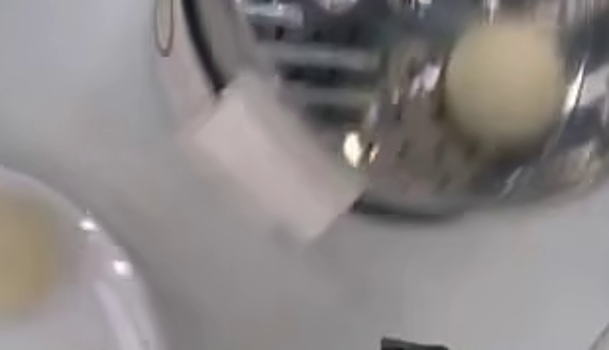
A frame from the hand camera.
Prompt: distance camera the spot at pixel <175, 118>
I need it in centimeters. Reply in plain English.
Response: Measured from the camera, the spot at pixel <175, 118> is 50.5 centimeters away.

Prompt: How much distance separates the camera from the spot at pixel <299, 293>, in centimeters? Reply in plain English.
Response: The range from the camera to the spot at pixel <299, 293> is 53.1 centimeters.

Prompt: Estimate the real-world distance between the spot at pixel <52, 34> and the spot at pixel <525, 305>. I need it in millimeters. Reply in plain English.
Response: The distance from the spot at pixel <52, 34> to the spot at pixel <525, 305> is 472 millimeters.

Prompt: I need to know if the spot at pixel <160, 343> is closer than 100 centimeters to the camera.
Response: yes

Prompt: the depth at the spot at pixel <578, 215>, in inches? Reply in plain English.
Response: The spot at pixel <578, 215> lies at roughly 25.5 inches from the camera.

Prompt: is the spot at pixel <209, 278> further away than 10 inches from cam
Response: yes

